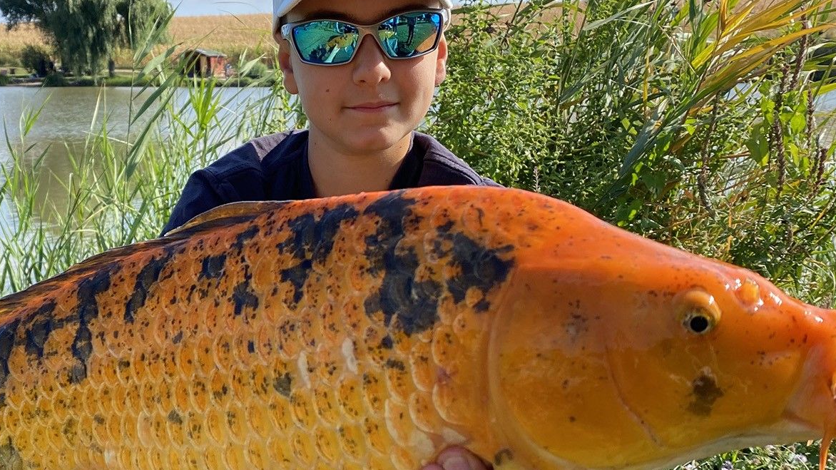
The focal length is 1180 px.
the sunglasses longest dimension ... 14 centimeters.
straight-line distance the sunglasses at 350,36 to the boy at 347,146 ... 10 centimeters.
